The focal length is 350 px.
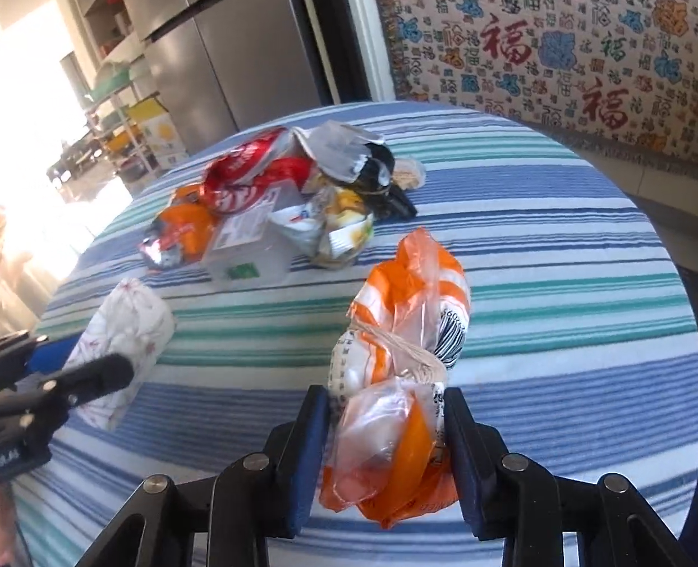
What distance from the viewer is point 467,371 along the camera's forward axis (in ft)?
0.55

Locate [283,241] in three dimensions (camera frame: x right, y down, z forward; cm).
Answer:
(-4.4, -2.8, 22.9)

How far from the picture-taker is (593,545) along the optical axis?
0.05 meters

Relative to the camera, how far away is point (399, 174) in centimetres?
26.3

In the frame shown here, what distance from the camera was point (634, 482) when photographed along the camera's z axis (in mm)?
103

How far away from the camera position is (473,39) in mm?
626

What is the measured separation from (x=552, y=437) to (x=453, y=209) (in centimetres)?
17.8

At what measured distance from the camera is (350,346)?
0.412 ft

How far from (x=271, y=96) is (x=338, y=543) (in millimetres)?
1161

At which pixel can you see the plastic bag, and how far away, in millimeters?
(402,375), 116 millimeters

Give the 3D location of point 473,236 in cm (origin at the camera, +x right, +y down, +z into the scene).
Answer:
(8.6, -3.3, 22.9)

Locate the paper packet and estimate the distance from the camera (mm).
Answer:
[122,329], 152 mm

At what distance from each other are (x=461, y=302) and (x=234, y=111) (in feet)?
4.20

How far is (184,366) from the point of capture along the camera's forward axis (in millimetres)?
217

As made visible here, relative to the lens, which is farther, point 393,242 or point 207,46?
point 207,46

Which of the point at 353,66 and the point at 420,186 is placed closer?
the point at 420,186

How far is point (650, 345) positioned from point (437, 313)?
14.3 cm

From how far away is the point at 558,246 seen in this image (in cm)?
20.6

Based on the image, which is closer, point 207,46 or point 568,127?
point 568,127
